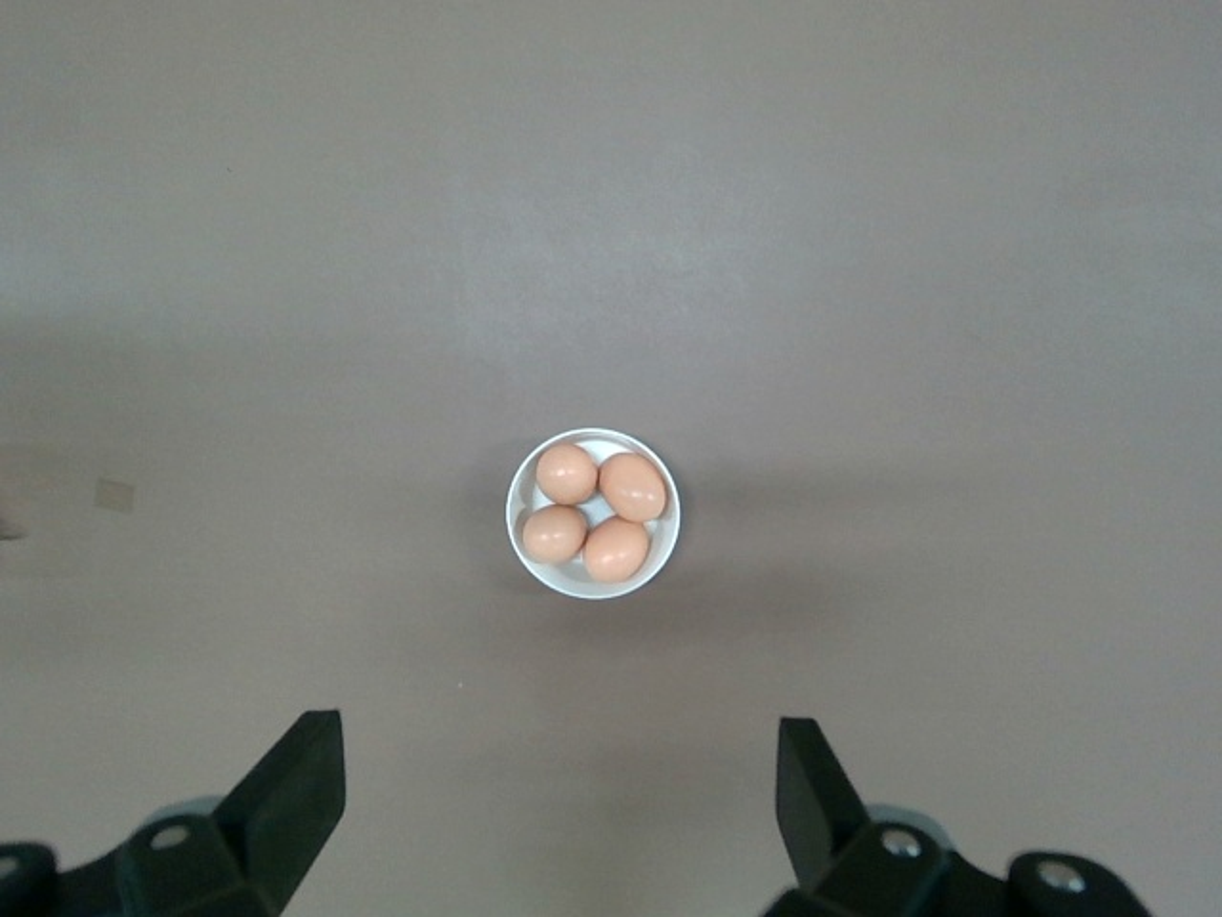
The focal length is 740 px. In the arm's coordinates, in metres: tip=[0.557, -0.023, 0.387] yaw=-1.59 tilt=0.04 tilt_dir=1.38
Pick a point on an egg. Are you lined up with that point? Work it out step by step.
Egg: pixel (631, 482)
Spot straight below the gripper: (614, 493)
Gap right in the image ≈ 0.011 m
Gap up in the image ≈ 0.007 m
Image right, in the arm's axes = (cos(yaw), sin(yaw)) = (cos(-1.59), sin(-1.59)) = (-0.019, -1.000)
Image up, in the arm's axes = (-sin(yaw), cos(yaw)) = (1.000, -0.019)
Move = gap right · image right + gap up · image up = 0.011 · (-0.019, -1.000) + 0.007 · (1.000, -0.019) = (0.007, -0.011) m
Goal = tip + move = (0.557, -0.023) + (0.007, -0.011) = (0.564, -0.034) m
Distance to move = √(0.007² + (-0.011)²) = 0.013 m
Lined up (within 0.02 m)? 0.013 < 0.02, so yes
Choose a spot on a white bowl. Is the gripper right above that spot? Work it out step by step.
White bowl: pixel (566, 577)
Spot straight below the gripper: (614, 493)
Gap right in the image ≈ -0.036 m
Gap up in the image ≈ -0.061 m
Image right, in the arm's axes = (cos(yaw), sin(yaw)) = (cos(-1.59), sin(-1.59)) = (-0.019, -1.000)
Image up, in the arm's axes = (-sin(yaw), cos(yaw)) = (1.000, -0.019)
Move = gap right · image right + gap up · image up = -0.036 · (-0.019, -1.000) + (-0.061) · (1.000, -0.019) = (-0.060, 0.037) m
Goal = tip + move = (0.557, -0.023) + (-0.060, 0.037) = (0.497, 0.014) m
Distance to move = √((-0.060)² + 0.037²) = 0.070 m
Lined up (within 0.02 m)? 0.070 ≥ 0.02, so no
